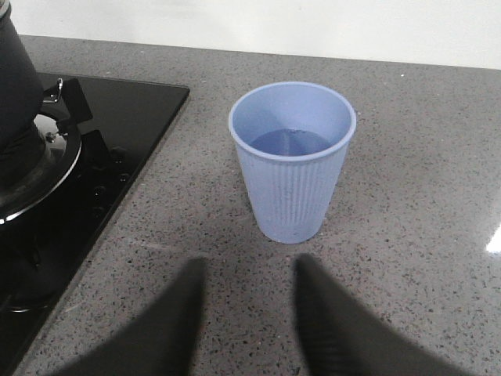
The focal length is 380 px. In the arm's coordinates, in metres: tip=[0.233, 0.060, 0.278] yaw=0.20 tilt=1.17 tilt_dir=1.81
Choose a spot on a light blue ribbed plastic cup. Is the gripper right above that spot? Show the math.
Light blue ribbed plastic cup: pixel (292, 160)
Spot straight below the gripper: below the picture
Gap right in the picture ≈ 0.020 m
Gap up in the picture ≈ 0.102 m
Picture right, in the arm's axes = (cos(yaw), sin(yaw)) = (cos(0.20), sin(0.20)) = (0.980, 0.199)
Picture up, in the arm's axes = (-sin(yaw), cos(yaw)) = (-0.199, 0.980)
Move = gap right × picture right + gap up × picture up = 0.020 × (0.980, 0.199) + 0.102 × (-0.199, 0.980) = (-0.001, 0.104) m
Target = tip + move = (0.233, 0.060) + (-0.001, 0.104) = (0.232, 0.164) m
Distance to move = √((-0.001)² + 0.104²) = 0.104 m
Lined up (within 0.02 m)? 0.104 ≥ 0.02, so no
